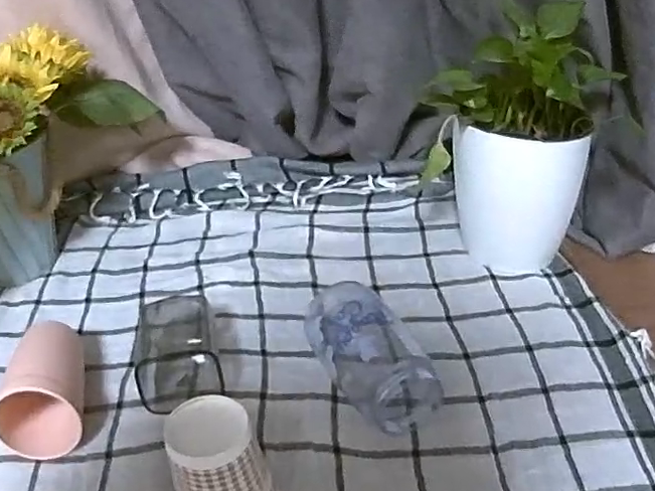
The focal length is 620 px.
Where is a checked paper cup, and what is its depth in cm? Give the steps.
Location: (222, 481)
Edges: (174, 487), (269, 469)
Span in pixels = √((269 - 174)² + (487 - 469)²) = 97 px
True span ≈ 5.8 cm
Distance from the camera = focal length × true span / span in pixels = 620 × 5.8 / 97 = 37.1 cm
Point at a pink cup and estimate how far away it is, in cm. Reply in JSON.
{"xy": [41, 390], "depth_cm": 42.3}
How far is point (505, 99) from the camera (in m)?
0.53
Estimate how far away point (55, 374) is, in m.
0.45
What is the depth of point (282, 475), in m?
0.44
